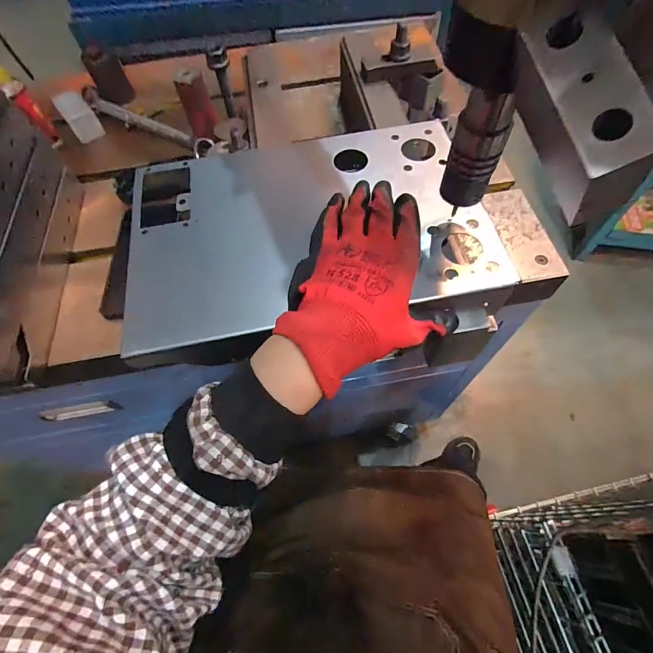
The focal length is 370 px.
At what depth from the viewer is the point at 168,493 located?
0.21 meters

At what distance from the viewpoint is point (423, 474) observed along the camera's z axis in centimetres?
60.9

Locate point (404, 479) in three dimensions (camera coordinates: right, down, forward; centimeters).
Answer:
(13.0, 25.6, 60.9)

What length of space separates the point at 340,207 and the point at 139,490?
241 mm

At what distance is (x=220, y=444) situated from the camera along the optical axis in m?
0.21

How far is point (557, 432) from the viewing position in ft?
3.61

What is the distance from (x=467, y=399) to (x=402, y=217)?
3.459 ft

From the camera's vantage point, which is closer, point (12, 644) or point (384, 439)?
point (12, 644)

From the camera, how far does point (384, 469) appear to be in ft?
2.07

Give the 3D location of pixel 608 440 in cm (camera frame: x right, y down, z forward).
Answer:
(78.4, 31.9, 101.2)

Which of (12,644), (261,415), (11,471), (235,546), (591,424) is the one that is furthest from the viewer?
(11,471)

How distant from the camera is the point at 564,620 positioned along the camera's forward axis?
21.77 inches

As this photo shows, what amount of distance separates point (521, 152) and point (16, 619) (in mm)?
1699

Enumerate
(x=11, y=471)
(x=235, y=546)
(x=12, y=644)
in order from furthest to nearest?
(x=11, y=471)
(x=235, y=546)
(x=12, y=644)

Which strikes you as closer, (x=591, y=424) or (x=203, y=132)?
(x=203, y=132)

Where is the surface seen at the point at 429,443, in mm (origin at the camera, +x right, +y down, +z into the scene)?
(310, 353, 1095)

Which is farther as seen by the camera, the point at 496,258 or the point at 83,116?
the point at 83,116

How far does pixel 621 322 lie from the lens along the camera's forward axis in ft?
4.03

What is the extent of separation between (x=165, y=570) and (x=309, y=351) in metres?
0.15

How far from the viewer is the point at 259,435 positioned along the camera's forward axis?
0.66m

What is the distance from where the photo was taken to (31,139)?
442mm

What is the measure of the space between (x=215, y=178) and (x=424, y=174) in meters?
0.19

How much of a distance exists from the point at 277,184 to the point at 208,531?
283mm
